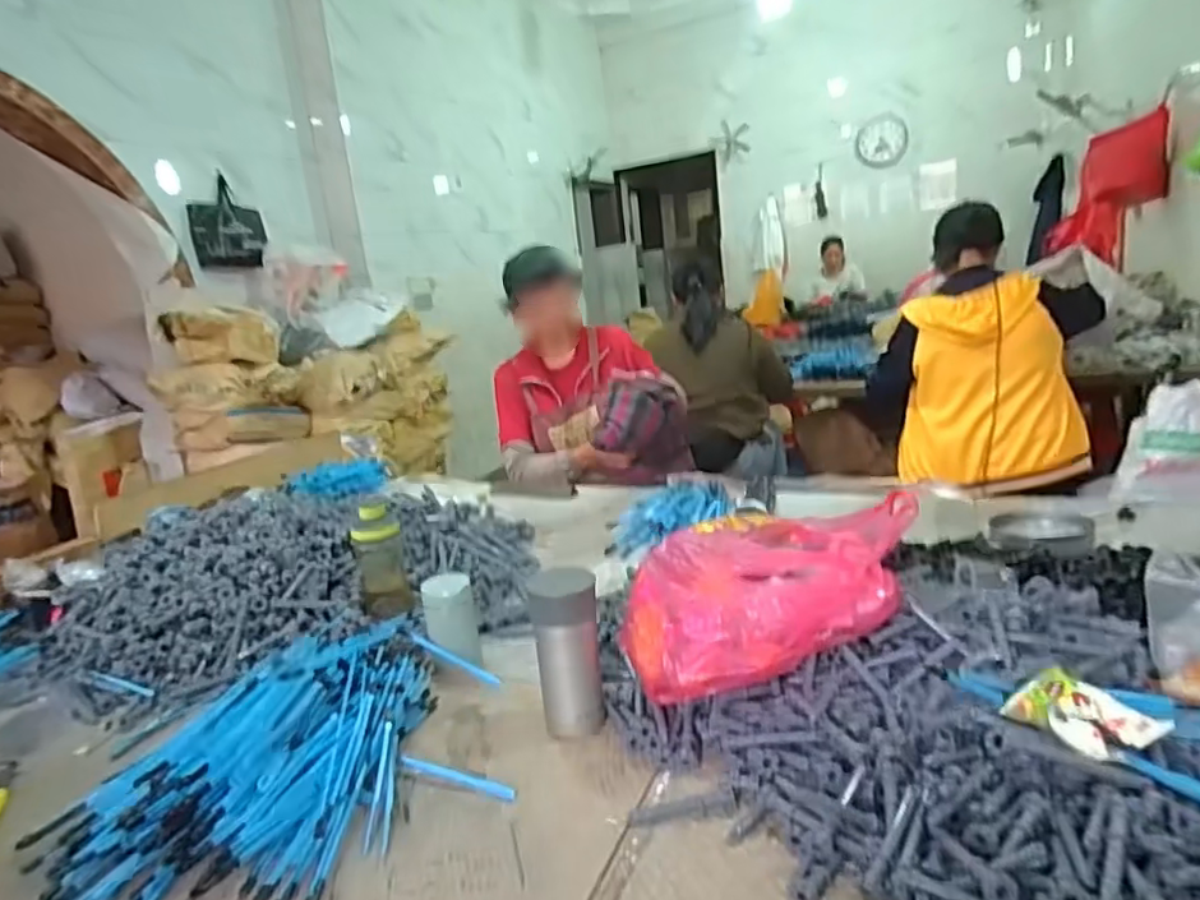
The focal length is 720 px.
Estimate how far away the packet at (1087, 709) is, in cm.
59.5
